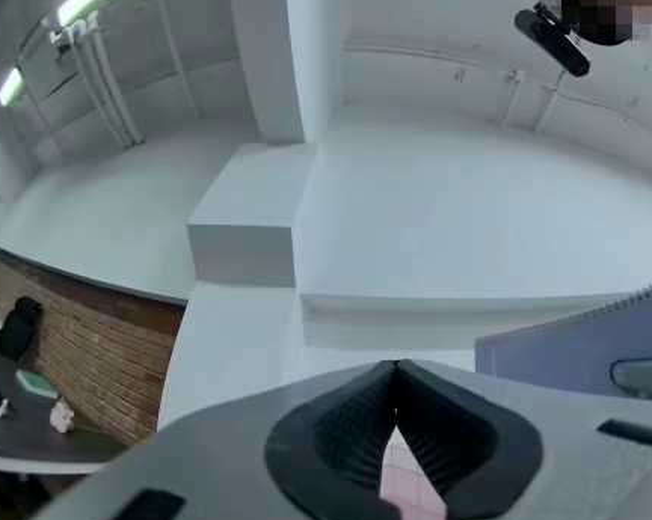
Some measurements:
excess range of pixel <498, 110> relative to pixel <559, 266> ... 63.4 cm.
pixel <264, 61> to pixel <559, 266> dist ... 150.4 cm.
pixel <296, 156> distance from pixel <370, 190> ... 37.4 cm.
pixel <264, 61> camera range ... 72.7 cm.
